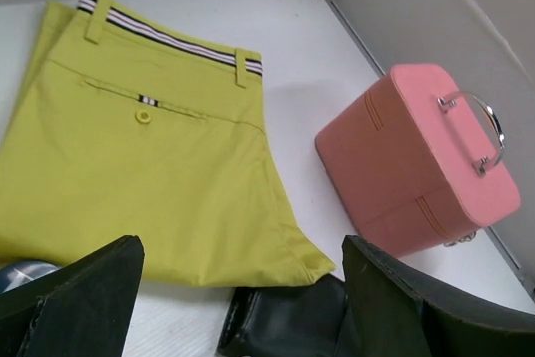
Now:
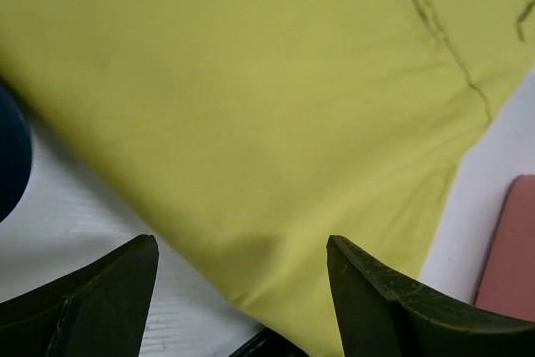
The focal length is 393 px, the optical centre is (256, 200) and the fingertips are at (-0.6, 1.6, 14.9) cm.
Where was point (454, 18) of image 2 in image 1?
[204, 105]
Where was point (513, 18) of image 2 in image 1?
[232, 83]
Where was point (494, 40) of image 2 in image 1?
[231, 98]
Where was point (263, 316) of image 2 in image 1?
[216, 280]
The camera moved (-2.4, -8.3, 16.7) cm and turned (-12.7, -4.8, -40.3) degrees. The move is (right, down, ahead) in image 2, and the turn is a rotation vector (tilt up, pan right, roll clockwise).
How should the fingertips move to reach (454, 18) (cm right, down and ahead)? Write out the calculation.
In image 1: (204, 105)
Lens distortion: small
With the camera's turn undone = (204, 105) rotated by (12.7, 4.8, 40.3) degrees = (343, 12)
Parallax in x = 343 − 454 = -111 px
Pixels from centre = 343 − 256 = 87 px
Depth = (focal length × move right − pixels from centre × move ahead) / parallax = (393 × (-2.4) − 87 × 16.7) / (-111) = (-943.2 − 1452.9) / (-111) = -2396.1 / (-111) = 21.6 cm
Right of the camera ≈ 11.1 cm
Down from the camera ≈ -10.1 cm
Offset = (right, down, depth) − fingertips = (11.1, -10.1, 21.6) − (-0.6, 1.6, 14.9) = (11.7, -11.7, 6.7) cm
Would the fingertips close on that exact spot? no
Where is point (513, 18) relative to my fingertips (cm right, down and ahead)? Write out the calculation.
In image 1: (232, 83)
Lens distortion: small
With the camera's turn undone = (232, 83) rotated by (12.7, 4.8, 40.3) degrees = (383, 12)
Parallax in x = 383 − 513 = -130 px
Pixels from centre = 383 − 256 = 127 px
Depth = (focal length × move right − pixels from centre × move ahead) / parallax = (393 × (-2.4) − 127 × 16.7) / (-130) = (-943.2 − 2120.9) / (-130) = -3064.1 / (-130) = 23.6 cm
Right of the camera ≈ 15.7 cm
Down from the camera ≈ -11.1 cm
Offset = (right, down, depth) − fingertips = (15.7, -11.1, 23.6) − (-0.6, 1.6, 14.9) = (16.3, -12.7, 8.7) cm
Would the fingertips close on that exact spot? no
